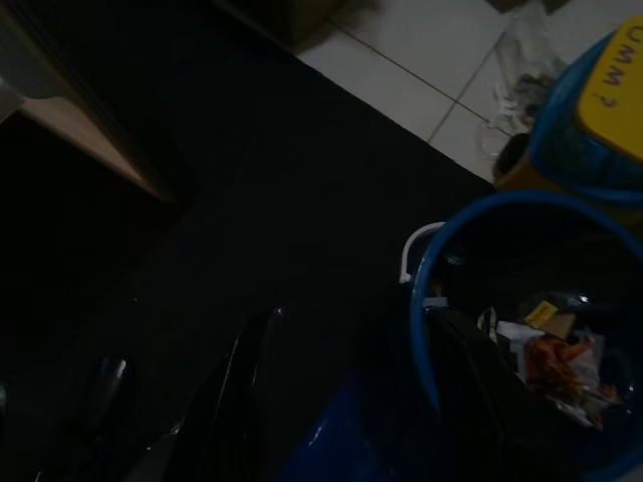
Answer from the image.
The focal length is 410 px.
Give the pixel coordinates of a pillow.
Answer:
not in view
